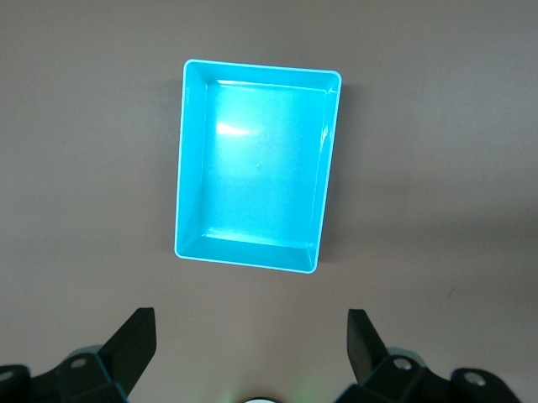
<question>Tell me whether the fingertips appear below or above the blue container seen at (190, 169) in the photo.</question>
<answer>Below.</answer>
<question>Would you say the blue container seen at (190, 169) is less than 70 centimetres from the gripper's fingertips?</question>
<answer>Yes.</answer>
